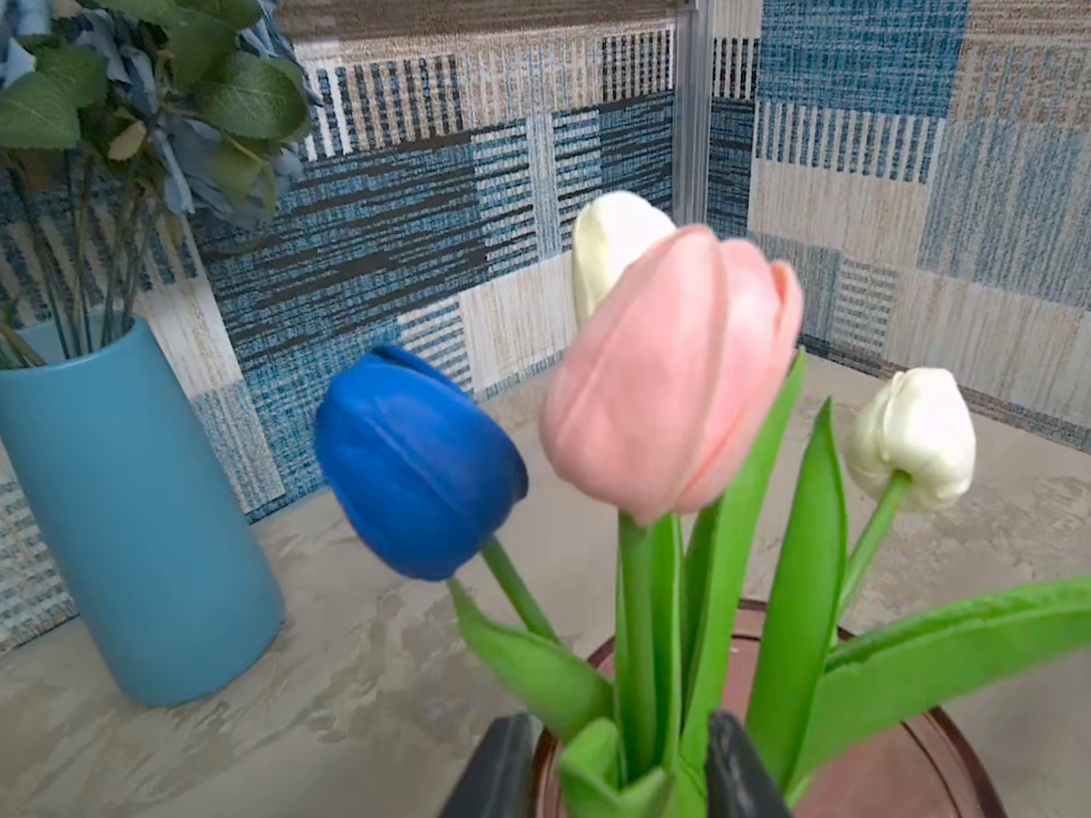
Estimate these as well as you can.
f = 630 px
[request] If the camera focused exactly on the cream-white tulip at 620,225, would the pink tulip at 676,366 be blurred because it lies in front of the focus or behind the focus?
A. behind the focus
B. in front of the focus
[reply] B
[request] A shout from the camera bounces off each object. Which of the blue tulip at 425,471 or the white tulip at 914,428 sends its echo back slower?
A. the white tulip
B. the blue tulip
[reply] A
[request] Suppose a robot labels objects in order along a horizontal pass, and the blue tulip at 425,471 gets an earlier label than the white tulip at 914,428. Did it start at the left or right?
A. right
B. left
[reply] B
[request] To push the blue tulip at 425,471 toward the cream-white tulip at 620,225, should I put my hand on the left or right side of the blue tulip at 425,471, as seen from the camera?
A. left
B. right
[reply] A
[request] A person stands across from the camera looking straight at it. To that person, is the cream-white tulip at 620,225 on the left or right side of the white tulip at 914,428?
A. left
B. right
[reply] B
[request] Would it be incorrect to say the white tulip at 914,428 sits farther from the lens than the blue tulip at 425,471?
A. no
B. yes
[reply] A
